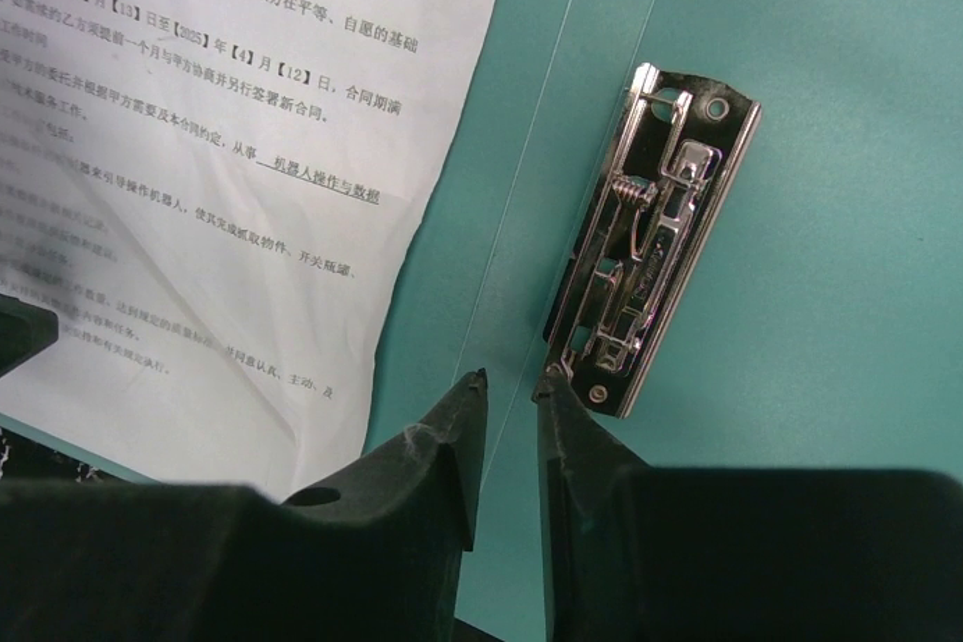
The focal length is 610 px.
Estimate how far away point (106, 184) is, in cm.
19.6
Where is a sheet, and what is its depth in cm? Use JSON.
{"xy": [205, 116], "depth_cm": 18.2}
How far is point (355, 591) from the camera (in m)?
0.053
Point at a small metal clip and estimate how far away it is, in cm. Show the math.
Location: (688, 119)
Edges: (586, 216), (695, 262)
Apparent size = √((695 - 586)² + (262 - 216)²) = 118 px
Physical size ≈ 3.3 cm
Distance from the camera = focal length × physical size / apparent size = 610 × 3.3 / 118 = 17.1 cm
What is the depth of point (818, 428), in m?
0.179
